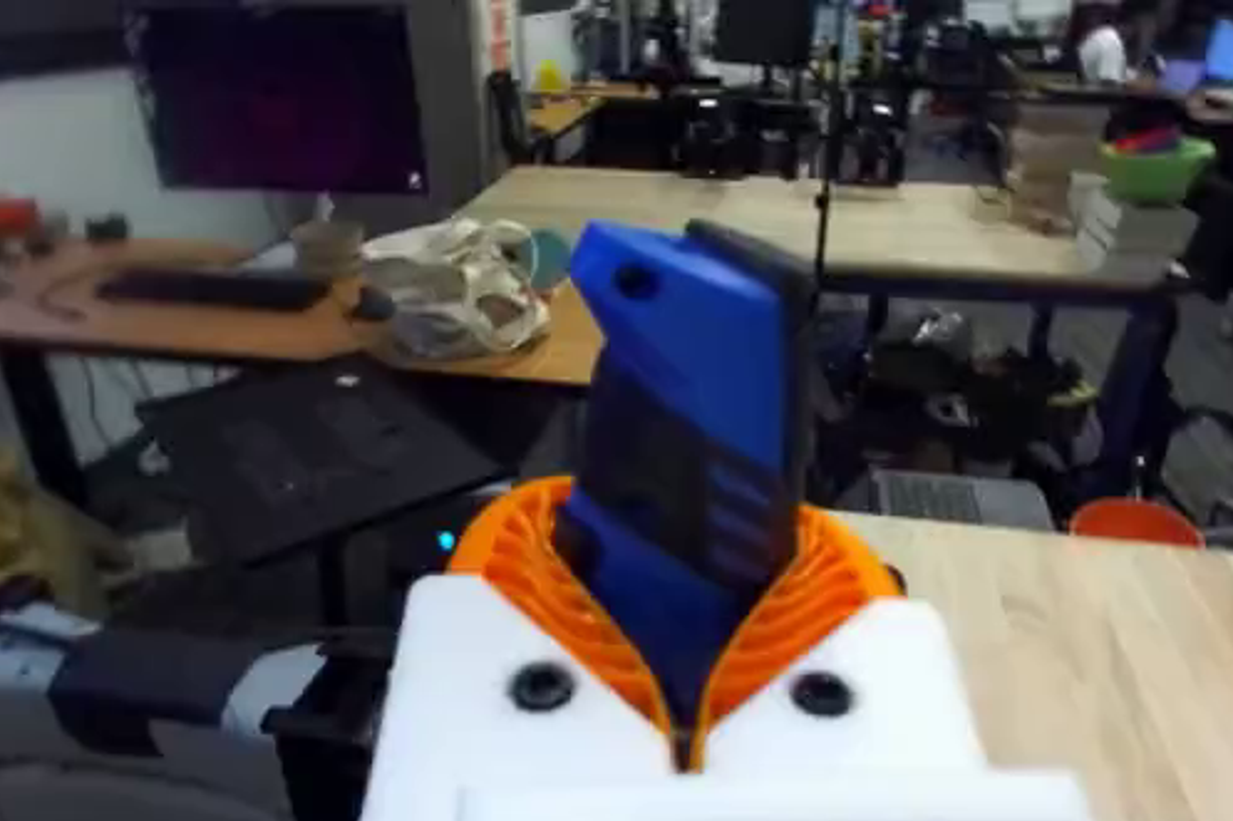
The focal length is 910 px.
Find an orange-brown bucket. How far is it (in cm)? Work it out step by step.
Location: (1115, 519)
Edges: (1076, 513), (1195, 526)
Size in pixels = √((1195 − 1076)² + (526 − 513)²) = 120 px
Physical size ≈ 14.3 cm
Depth = focal length × physical size / size in pixels = 910 × 14.3 / 120 = 108.4 cm
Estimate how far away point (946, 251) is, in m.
2.104
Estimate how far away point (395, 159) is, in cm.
168.6
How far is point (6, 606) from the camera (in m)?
0.439
